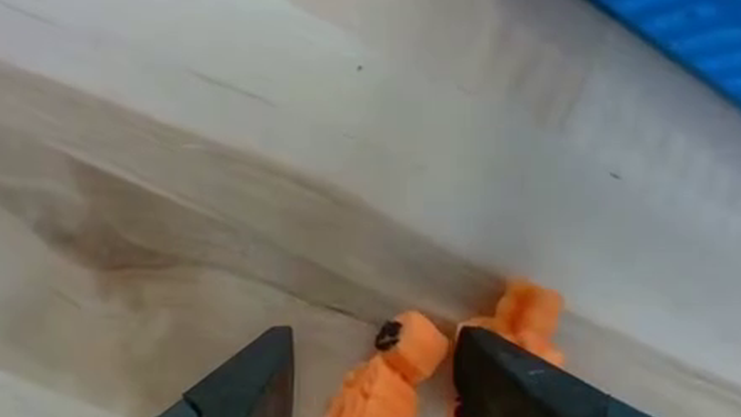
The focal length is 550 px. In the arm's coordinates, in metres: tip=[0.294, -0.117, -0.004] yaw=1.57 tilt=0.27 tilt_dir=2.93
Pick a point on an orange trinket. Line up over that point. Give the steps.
Orange trinket: pixel (375, 407)
Spot straight below the gripper: (391, 358)
Error right in the picture: about -0.005 m
Error up in the picture: about -0.007 m
Picture right, in the arm's axes = (cos(yaw), sin(yaw)) = (cos(1.57), sin(1.57)) = (0.001, 1.000)
Picture up, in the arm's axes = (-sin(yaw), cos(yaw)) = (-1.000, 0.001)
Move = error right * picture right + error up * picture up = -0.005 * (0.001, 1.000) + (-0.007) * (-1.000, 0.001) = (0.007, -0.005) m
Goal = tip + move = (0.294, -0.117) + (0.007, -0.005) = (0.301, -0.122) m
Distance to move = sqrt(0.007^2 + (-0.005)^2) = 0.009 m
Lined up before moving (within 0.02 m)? 0.009 < 0.02, so yes
